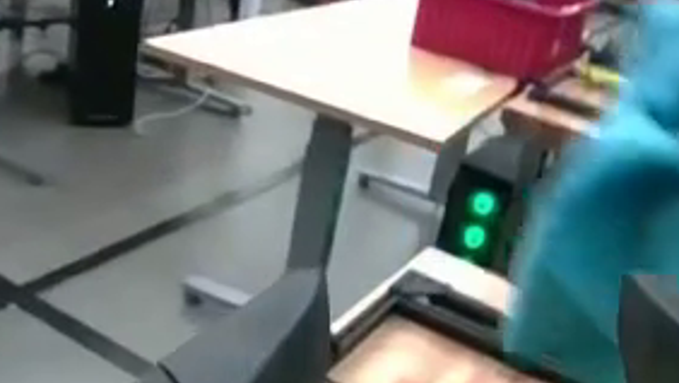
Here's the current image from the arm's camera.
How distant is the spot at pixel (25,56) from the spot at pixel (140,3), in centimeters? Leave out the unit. 91.5
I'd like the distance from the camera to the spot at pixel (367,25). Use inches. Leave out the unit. 95.4
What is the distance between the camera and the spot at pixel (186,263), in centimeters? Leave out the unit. 264.4
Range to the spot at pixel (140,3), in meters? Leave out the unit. 3.523
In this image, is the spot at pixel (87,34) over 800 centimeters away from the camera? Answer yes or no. no
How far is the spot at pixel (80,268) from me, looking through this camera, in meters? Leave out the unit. 2.508
